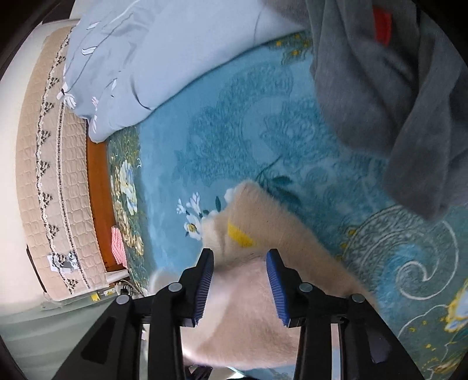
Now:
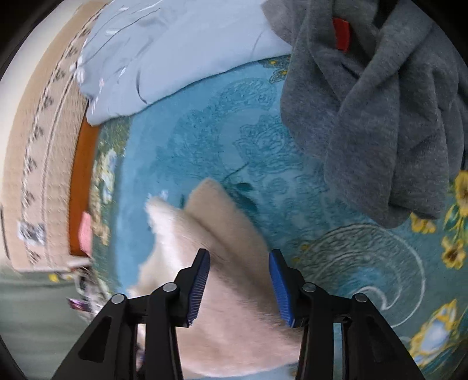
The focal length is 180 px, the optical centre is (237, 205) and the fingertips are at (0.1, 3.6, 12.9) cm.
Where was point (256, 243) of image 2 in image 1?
[305, 236]
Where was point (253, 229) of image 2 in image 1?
[298, 223]
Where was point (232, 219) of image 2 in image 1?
[279, 218]
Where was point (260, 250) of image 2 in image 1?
[308, 242]
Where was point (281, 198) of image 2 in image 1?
[322, 187]
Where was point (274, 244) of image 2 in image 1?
[321, 233]
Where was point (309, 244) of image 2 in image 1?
[356, 228]
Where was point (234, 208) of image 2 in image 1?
[277, 207]
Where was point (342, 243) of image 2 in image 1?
[385, 224]
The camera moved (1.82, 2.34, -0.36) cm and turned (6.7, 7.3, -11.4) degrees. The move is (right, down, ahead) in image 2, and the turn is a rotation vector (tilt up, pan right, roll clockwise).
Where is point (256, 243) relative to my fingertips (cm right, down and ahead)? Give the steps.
In image 1: (305, 236)
Lens distortion: too large to triangulate
Depth by eye ~ 17.0 cm
Right of the camera = (x - centre x) * depth / focal length = (256 - 237) * 17.0 / 180 = 1.8 cm
Down from the camera = (y - centre y) * depth / focal length = (243 - 205) * 17.0 / 180 = 3.6 cm
From the fingertips = (right, down, depth) - fingertips = (1.8, 3.6, 17.0) - (0.1, 3.6, 12.9) = (1.7, 0.0, 4.1) cm
Would the fingertips close on that exact spot? no
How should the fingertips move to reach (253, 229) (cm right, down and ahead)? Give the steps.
In image 1: (298, 223)
Lens distortion: small
Without the rotation = (298, 223) rotated by (-6.7, -7.3, 11.4) degrees = (268, 253)
Shift in y = 253 - 229 = 24 px
Pixels from centre = 253 - 205 = 48 px
Depth = (focal length * move down - pixels from centre * move ahead) / shift = (180 * 2.34 - 48 * (-0.36)) / 24 = (421.2 - (-17.28)) / 24 = 438.48 / 24 = 18.3 cm
Right of the camera = (x - centre x) * depth / focal length = (253 - 237) * 18.3 / 180 = 1.6 cm
Down from the camera = (y - centre y) * depth / focal length = (229 - 205) * 18.3 / 180 = 2.4 cm
From the fingertips = (right, down, depth) - fingertips = (1.6, 2.4, 18.3) - (0.1, 3.6, 12.9) = (1.5, -1.2, 5.4) cm
Would the fingertips close on that exact spot? no
